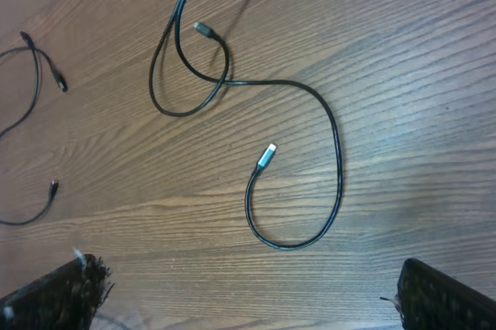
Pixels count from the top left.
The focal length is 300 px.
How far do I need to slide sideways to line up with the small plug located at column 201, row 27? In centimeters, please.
Left by 6.9 cm
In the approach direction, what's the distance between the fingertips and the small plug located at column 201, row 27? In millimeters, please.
334 mm
